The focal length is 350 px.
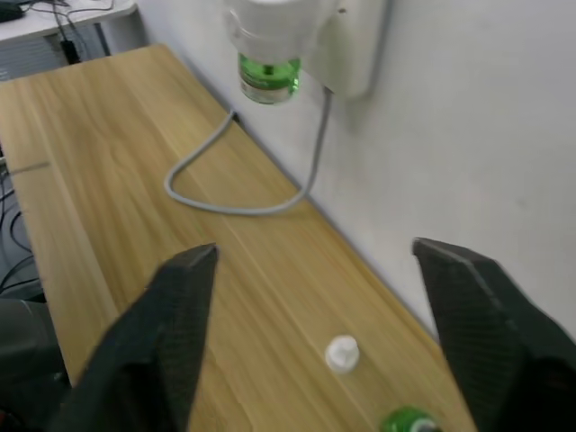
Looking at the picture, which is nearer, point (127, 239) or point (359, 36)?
point (359, 36)

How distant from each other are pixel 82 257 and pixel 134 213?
70 millimetres

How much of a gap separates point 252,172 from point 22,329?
0.340 metres

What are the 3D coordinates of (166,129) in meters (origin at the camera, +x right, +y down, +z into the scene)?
(-0.171, -0.124, 0.490)

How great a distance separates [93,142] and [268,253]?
29.8 centimetres

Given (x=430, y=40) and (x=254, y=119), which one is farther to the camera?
(x=254, y=119)

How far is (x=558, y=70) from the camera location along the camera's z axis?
17.5 cm

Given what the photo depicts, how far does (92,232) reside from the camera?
375 mm

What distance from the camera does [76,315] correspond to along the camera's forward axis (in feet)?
1.046

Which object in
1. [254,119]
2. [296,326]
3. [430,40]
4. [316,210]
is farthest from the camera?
[254,119]

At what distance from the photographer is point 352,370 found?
301 mm

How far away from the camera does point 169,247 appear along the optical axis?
36.7 centimetres

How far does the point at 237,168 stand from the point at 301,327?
219mm

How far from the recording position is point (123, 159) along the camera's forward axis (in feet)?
1.471

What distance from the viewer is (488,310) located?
68 millimetres

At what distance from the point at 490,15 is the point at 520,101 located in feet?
0.165

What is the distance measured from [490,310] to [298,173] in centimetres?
39.0

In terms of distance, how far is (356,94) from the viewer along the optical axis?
0.271 m

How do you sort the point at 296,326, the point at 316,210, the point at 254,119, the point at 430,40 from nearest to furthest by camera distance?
1. the point at 430,40
2. the point at 296,326
3. the point at 316,210
4. the point at 254,119

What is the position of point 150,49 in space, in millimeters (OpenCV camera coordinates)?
(-257, -315, 646)

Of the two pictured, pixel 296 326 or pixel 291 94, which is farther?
pixel 296 326

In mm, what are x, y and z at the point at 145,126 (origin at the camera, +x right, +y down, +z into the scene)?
(-202, -129, 493)

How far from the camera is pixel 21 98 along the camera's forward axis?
1.766ft
